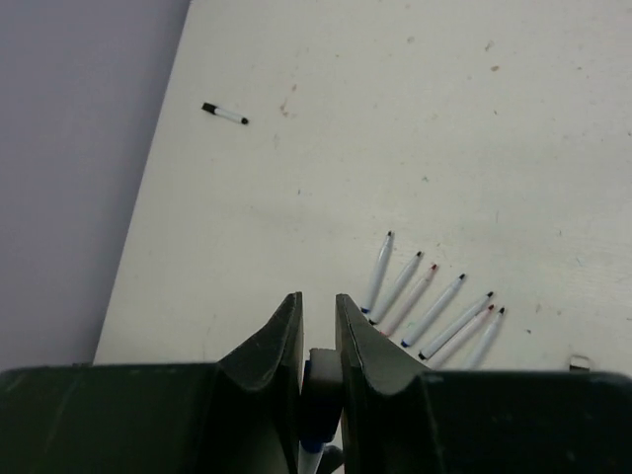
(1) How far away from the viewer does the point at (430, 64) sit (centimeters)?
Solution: about 42 cm
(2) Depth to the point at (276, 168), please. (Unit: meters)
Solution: about 0.51 m
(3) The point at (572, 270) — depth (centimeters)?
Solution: about 31 cm
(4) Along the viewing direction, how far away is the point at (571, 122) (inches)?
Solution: about 13 in
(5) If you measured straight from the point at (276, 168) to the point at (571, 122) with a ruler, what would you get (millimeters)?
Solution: about 328 mm
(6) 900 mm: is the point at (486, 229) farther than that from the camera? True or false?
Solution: false
